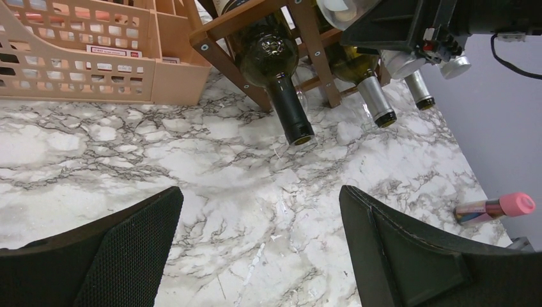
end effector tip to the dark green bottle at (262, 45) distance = 0.201 metres
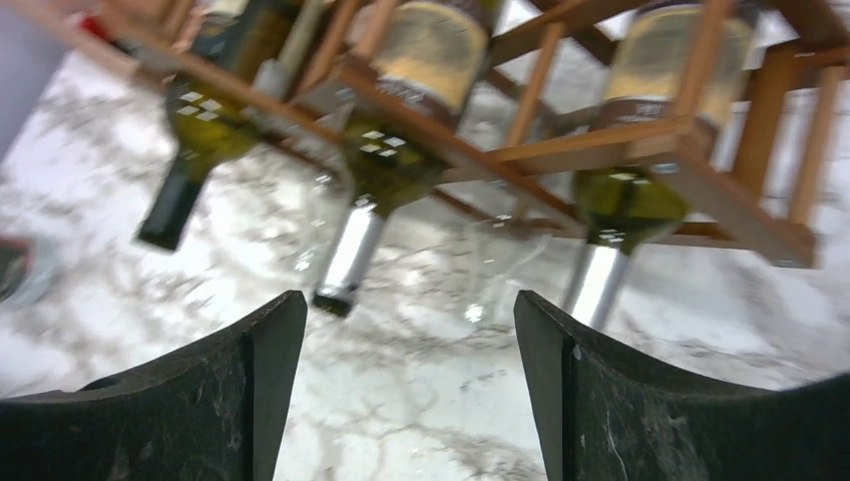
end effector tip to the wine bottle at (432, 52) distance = 0.180 metres
